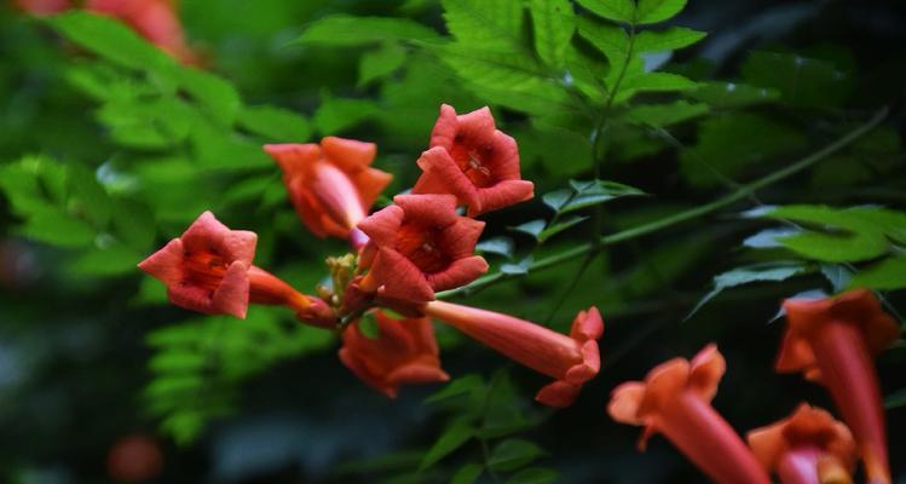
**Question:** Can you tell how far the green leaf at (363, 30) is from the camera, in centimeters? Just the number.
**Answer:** 67

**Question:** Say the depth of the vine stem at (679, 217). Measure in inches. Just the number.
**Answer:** 27

